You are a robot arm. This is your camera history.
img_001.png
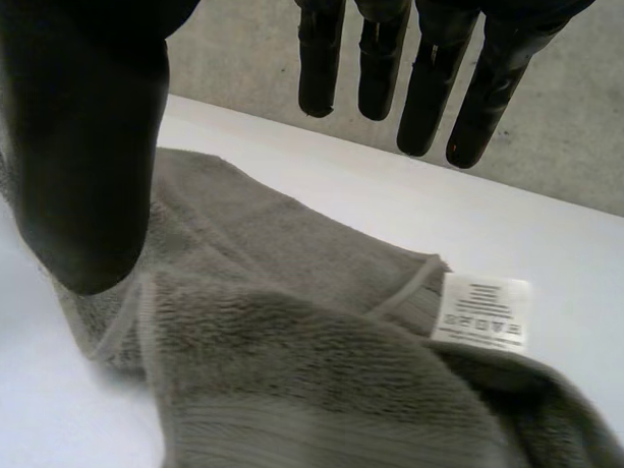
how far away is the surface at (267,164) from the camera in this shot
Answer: 58.1 cm
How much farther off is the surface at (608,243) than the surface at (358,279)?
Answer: 12.9 cm
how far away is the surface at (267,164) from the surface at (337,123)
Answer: 23.2 cm
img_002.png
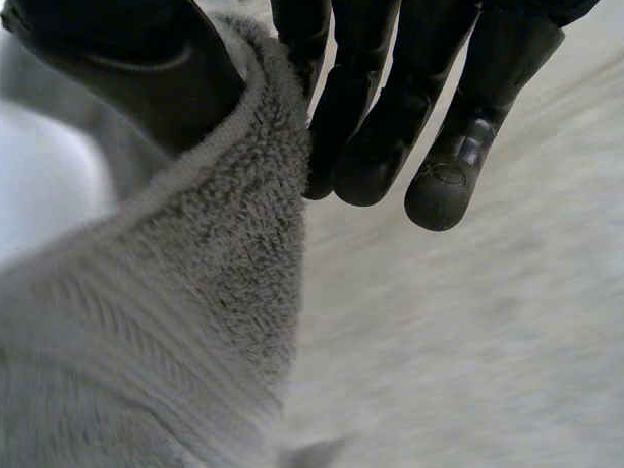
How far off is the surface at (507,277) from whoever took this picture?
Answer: 51.8 cm
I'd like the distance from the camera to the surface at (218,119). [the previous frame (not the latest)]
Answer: 77.3 cm
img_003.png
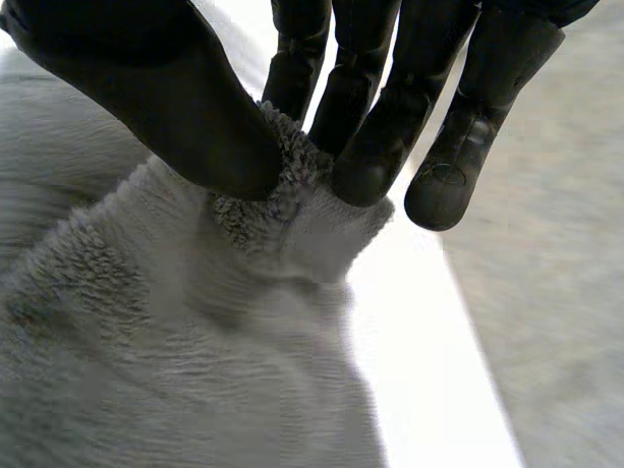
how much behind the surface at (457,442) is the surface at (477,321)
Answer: 21.2 cm
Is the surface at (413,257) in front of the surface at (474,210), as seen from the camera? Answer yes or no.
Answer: yes
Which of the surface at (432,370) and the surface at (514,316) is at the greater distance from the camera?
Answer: the surface at (514,316)
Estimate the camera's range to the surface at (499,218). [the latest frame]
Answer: 64.0 cm
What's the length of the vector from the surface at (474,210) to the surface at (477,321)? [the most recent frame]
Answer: 18.3 cm
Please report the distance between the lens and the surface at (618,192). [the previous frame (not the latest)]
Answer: 50.1 cm
